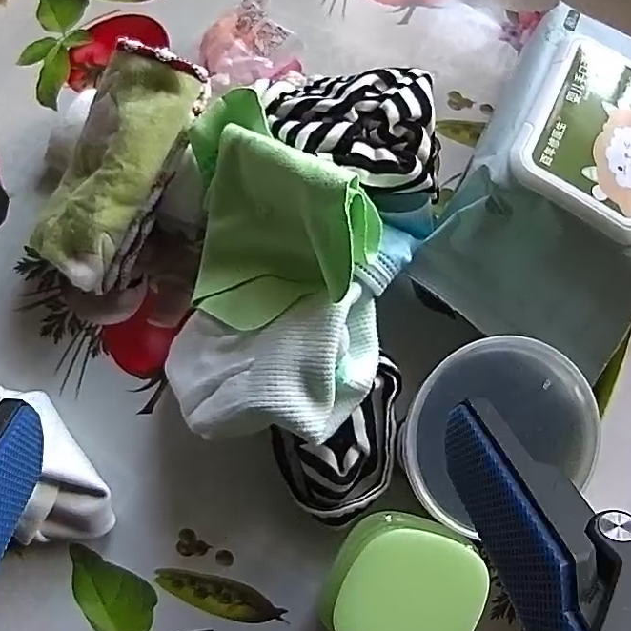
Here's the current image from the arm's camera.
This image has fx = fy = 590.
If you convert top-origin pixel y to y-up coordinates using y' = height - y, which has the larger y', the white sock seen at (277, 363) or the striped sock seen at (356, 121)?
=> the striped sock
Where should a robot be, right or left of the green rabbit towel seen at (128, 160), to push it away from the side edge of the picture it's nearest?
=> left
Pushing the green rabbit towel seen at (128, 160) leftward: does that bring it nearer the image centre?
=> no
